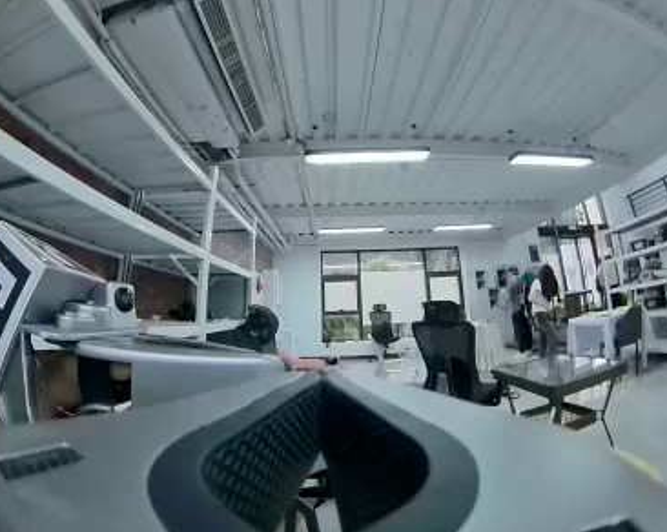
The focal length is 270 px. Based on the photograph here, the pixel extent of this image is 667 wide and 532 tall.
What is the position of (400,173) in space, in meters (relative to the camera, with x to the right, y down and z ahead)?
(0.872, -1.180, 3.369)

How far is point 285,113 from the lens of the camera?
2188mm

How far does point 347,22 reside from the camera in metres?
1.317

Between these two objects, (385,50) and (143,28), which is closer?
(143,28)

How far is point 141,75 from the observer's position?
122.9 cm

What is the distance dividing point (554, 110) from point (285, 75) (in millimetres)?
2604

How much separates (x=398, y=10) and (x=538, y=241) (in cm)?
528.6

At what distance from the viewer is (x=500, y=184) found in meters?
3.670

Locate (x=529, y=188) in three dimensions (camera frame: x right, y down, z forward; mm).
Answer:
(3209, -1170, 3814)

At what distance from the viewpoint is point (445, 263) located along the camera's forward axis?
512.8cm

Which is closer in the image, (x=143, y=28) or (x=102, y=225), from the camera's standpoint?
(x=102, y=225)

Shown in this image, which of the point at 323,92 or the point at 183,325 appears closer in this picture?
the point at 183,325

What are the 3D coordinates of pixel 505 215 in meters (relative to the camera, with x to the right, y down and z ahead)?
(3.082, -0.820, 4.394)

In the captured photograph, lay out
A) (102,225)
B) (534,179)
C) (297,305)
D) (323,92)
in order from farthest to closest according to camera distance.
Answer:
(297,305), (534,179), (323,92), (102,225)

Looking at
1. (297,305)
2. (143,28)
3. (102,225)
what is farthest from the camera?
(297,305)

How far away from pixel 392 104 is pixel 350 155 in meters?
0.591

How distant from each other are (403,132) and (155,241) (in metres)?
2.410

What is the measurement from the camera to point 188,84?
1379 mm

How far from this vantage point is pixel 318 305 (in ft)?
16.698

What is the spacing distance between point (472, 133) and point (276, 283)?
11.957 feet

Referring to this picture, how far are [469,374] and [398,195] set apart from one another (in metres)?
3.012

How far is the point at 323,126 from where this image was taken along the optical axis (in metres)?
2.383

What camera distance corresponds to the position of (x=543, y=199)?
166.97 inches
